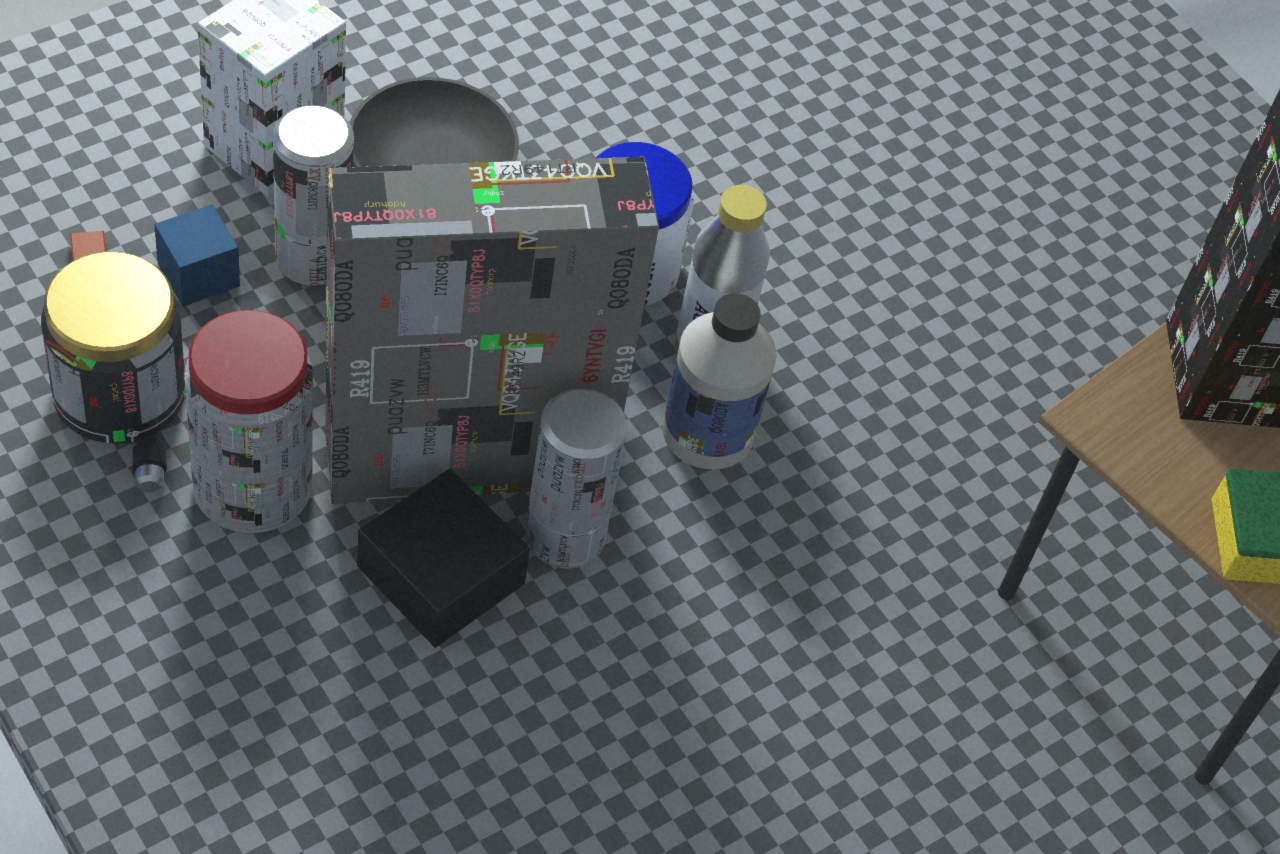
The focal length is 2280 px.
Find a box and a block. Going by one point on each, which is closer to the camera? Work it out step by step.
Box: pixel (475, 313), depth: about 135.6 cm
Block: pixel (197, 255), depth: about 155.3 cm
Comparison: 135.6 < 155.3
Closer: box
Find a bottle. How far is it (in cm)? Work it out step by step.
Pixel: (719, 385)
Opposite edges: (674, 369), (766, 392)
Size in pixels = sqrt((766 - 674)^2 + (392 - 369)^2) = 95 px
True size: about 6.2 cm
Distance from the camera = focal length * true size / size in pixels = 2280 * 6.2 / 95 = 148.8 cm
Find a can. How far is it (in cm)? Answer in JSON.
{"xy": [306, 187], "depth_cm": 151.5}
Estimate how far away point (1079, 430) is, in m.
1.362
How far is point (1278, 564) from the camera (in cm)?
129.5
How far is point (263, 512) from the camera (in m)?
1.456
